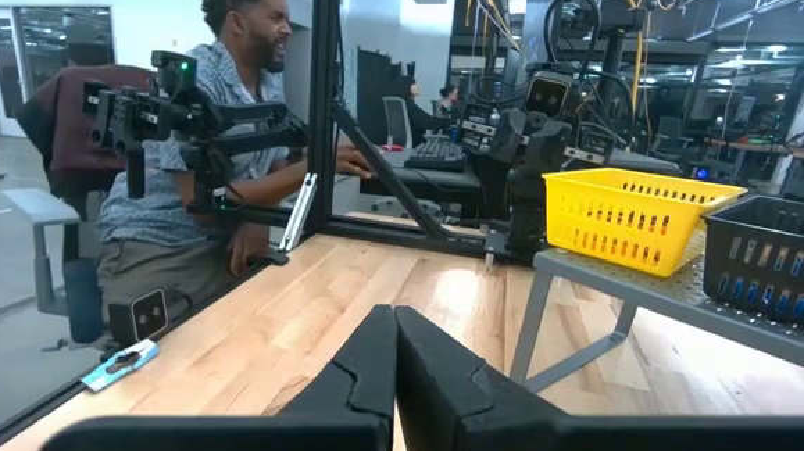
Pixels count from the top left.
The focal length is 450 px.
Along the gripper's pointing direction, how far is the fingertip plane from the basket at x=624, y=214 (cm)?
around 21.6 cm
The gripper needs to line up with the basket at x=624, y=214; what side-to-side move does that take (cm)?
right 18.2 cm
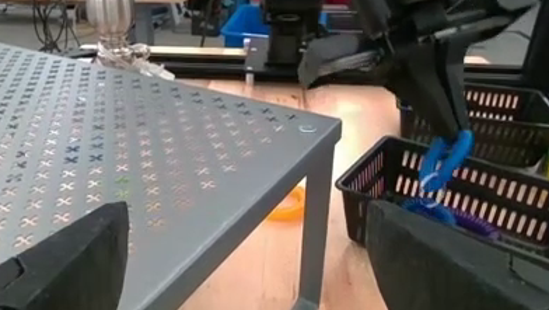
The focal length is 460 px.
Along the gripper's pointing direction, how far is the fingertip plane from the basket at x=539, y=211 (cm)?
around 21.2 cm
The gripper needs to line up with the basket at x=539, y=211; what side-to-side move does that take (cm)?
right 24.3 cm
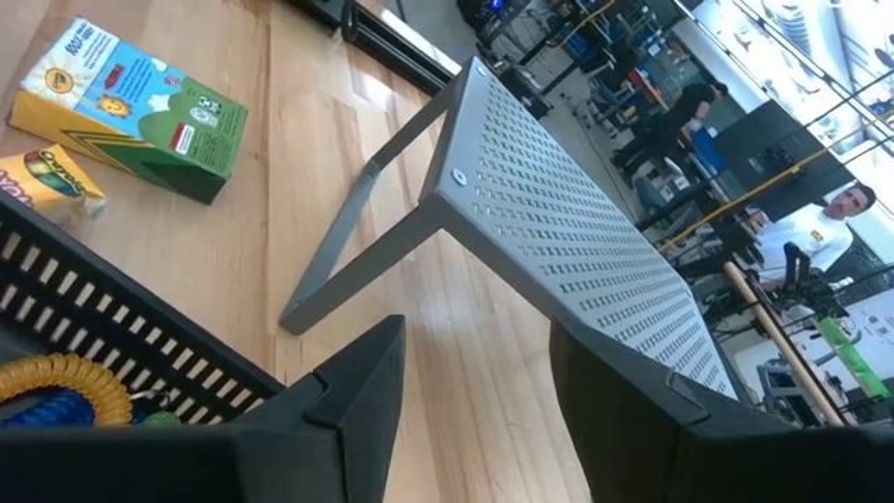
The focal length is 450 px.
Along the gripper's pointing direction, how far is the fingertip plane from the packet at x=45, y=180 (cm)?
around 9.1 cm
The gripper needs to line up with the yellow-green crayon box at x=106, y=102; what side-to-side move does that take (cm)?
left 18.5 cm
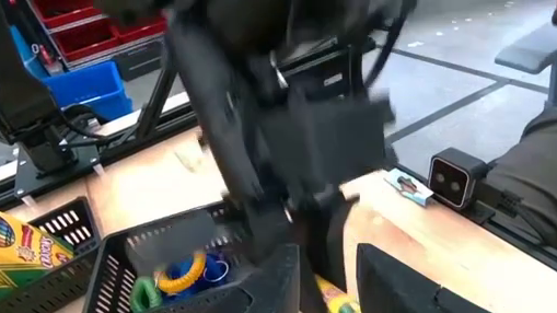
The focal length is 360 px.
Along the gripper's pointing direction, how far is the fingertip plane from the yellow-green crayon box at x=8, y=252 (cm)?
around 19.6 cm
The gripper needs to line up with the tray at x=30, y=302; what side-to-side move does that take (cm)?
left 27.4 cm
